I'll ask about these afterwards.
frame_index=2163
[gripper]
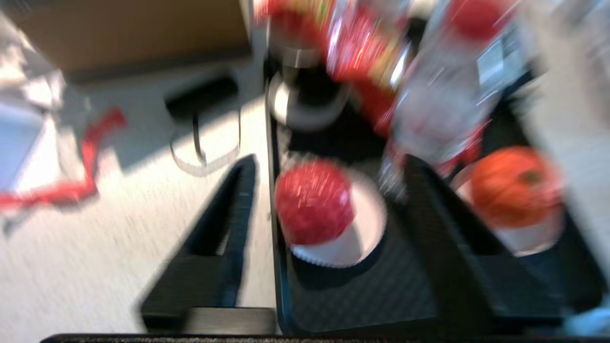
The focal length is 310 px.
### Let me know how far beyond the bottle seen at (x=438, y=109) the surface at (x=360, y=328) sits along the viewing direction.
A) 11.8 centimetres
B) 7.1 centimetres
B)

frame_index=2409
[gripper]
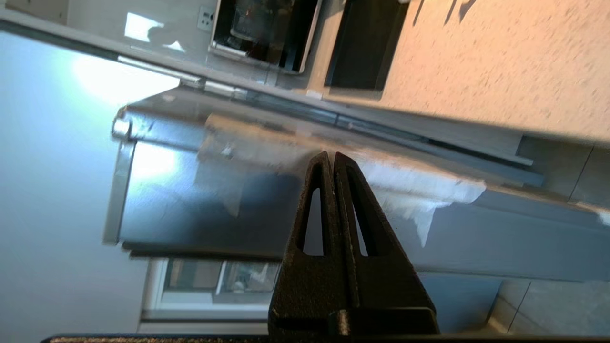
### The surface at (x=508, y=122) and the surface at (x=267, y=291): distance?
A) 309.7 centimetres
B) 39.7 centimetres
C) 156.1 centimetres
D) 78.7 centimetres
D)

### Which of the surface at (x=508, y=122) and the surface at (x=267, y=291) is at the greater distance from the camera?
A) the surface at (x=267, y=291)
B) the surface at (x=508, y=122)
A)

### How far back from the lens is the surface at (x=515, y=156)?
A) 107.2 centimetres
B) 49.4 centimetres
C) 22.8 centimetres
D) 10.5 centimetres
A)

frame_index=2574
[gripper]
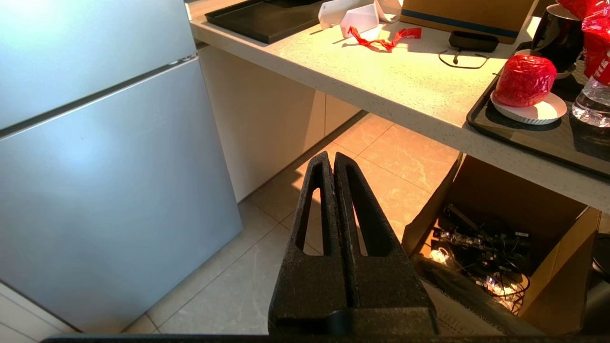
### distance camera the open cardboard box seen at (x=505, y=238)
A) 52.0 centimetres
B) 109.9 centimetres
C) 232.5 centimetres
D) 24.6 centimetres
B)

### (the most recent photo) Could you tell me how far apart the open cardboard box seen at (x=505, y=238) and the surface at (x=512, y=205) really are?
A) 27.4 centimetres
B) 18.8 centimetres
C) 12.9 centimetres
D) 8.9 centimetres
C)

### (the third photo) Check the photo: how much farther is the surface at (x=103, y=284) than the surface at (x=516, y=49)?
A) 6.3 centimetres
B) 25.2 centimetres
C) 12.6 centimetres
B)

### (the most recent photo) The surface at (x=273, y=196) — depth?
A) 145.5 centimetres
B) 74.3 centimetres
A)

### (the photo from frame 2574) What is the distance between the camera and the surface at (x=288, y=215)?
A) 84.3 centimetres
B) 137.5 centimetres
B)

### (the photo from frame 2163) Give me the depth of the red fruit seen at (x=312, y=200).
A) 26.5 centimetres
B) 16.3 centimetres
A)

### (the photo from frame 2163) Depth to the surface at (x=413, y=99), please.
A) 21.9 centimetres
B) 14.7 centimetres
A)

